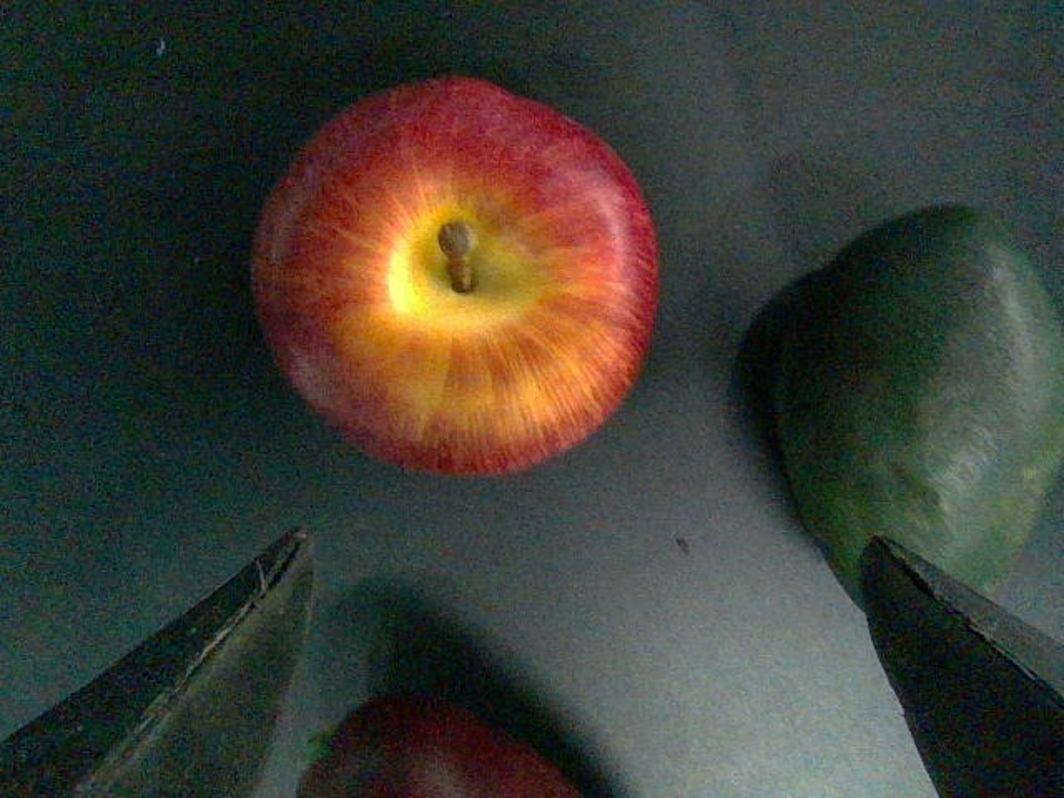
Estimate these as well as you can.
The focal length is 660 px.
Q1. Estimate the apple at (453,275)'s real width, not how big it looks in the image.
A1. About 7.7 cm.

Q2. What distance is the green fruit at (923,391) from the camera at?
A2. About 13.0 cm.

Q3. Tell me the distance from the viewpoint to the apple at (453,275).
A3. About 12.3 cm.

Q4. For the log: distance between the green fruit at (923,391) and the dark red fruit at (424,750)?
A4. About 13.2 cm.

